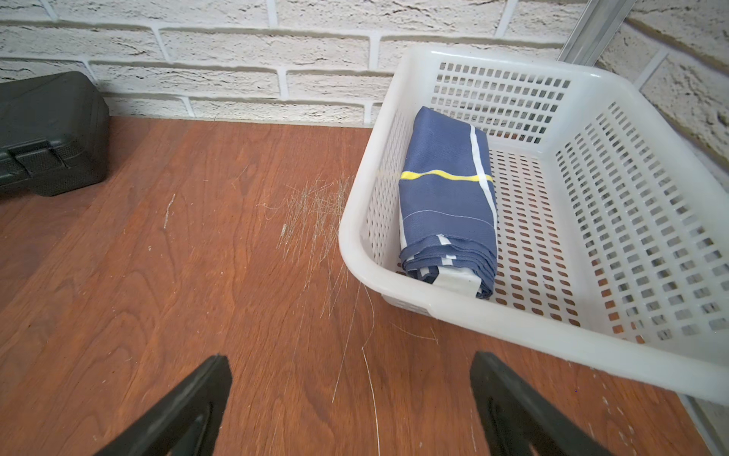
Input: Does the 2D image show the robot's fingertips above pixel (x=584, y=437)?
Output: yes
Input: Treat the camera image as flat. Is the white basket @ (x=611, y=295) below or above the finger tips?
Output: above
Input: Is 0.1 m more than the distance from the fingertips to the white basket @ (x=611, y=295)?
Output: no
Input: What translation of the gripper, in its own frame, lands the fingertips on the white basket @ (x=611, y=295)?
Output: right: 0.233 m; down: 0.070 m; forward: 0.122 m
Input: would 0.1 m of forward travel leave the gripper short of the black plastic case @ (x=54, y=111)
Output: yes
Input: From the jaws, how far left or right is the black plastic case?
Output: left: 0.359 m
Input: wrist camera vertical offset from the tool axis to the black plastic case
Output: up: 0.066 m
